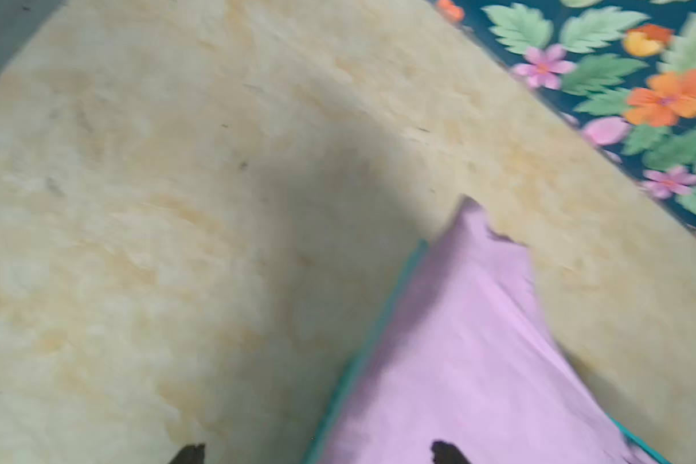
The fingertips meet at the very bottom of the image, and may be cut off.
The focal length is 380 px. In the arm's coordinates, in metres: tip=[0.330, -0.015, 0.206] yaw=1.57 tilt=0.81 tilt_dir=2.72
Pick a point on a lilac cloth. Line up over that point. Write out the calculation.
Lilac cloth: at (466, 378)
Where the gripper would land: (220, 392)
Offset right in the image ≈ 0.098 m
Offset up in the image ≈ 0.012 m
Image right, in the arm's axes = (cos(yaw), sin(yaw)) = (cos(1.57), sin(1.57)) = (0.001, 1.000)
Image up, in the arm's axes = (-sin(yaw), cos(yaw)) = (-1.000, 0.001)
Move = offset right × image right + offset up × image up = 0.098 × (0.001, 1.000) + 0.012 × (-1.000, 0.001) = (-0.012, 0.098) m
New position = tip + move = (0.330, -0.015) + (-0.012, 0.098) = (0.318, 0.083) m
Distance to move = √((-0.012)² + 0.098²) = 0.099 m
Lined up before moving (within 0.02 m)? 0.099 ≥ 0.02, so no
